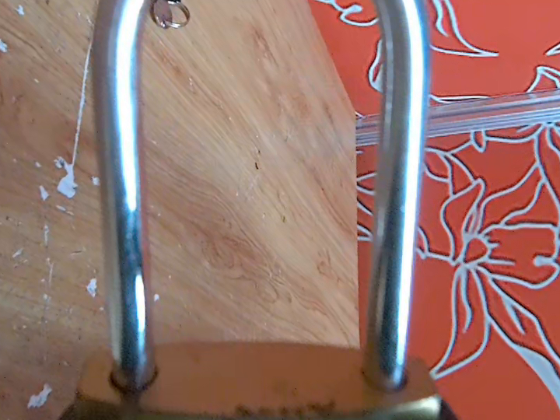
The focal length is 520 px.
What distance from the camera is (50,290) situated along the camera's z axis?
0.207m

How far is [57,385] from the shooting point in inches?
8.22

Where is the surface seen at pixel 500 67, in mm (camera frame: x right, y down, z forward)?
(311, -193, 742)

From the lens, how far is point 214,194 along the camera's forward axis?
0.346 m

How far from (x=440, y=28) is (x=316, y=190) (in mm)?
284

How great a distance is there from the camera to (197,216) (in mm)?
321

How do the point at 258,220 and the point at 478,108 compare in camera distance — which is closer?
the point at 258,220

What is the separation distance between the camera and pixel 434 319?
2.495ft

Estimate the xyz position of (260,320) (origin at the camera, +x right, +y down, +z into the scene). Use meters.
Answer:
(-0.015, 0.073, 0.401)

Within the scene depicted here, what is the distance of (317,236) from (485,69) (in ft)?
1.247

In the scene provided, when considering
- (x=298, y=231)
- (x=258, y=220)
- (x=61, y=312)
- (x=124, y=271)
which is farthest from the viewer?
(x=298, y=231)

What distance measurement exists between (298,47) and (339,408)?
51.2cm

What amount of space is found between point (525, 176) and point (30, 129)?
2.422ft

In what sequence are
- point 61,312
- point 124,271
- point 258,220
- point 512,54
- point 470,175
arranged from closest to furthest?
point 124,271, point 61,312, point 258,220, point 512,54, point 470,175

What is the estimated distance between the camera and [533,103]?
0.792 m

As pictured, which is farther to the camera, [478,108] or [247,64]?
[478,108]

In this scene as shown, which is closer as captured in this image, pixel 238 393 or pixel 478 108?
pixel 238 393

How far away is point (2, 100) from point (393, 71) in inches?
6.62

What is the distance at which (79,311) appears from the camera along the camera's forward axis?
222mm

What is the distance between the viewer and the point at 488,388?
0.711 meters

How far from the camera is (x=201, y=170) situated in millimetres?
330

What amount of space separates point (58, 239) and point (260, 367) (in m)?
0.153

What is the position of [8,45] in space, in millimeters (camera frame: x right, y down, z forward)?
(-104, -59, 188)
